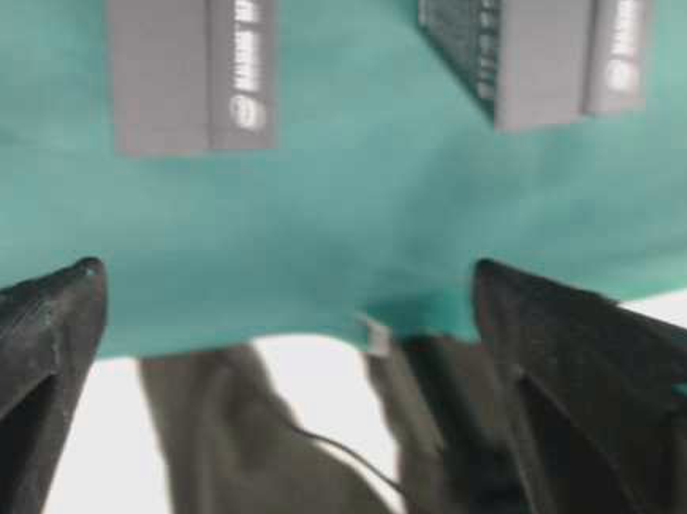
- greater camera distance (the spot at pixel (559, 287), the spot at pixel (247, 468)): spot at pixel (247, 468)
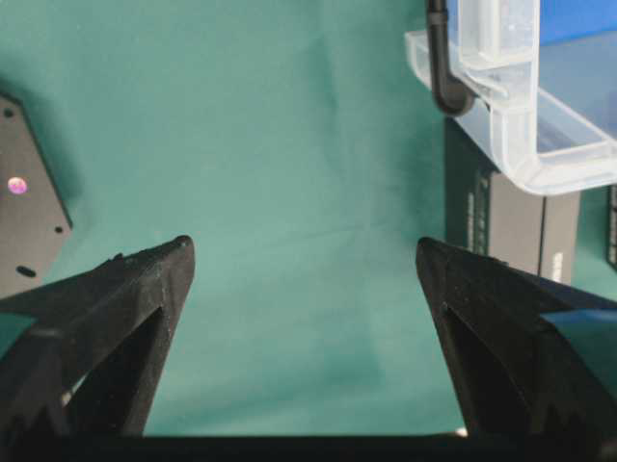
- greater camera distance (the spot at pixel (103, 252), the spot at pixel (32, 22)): spot at pixel (103, 252)
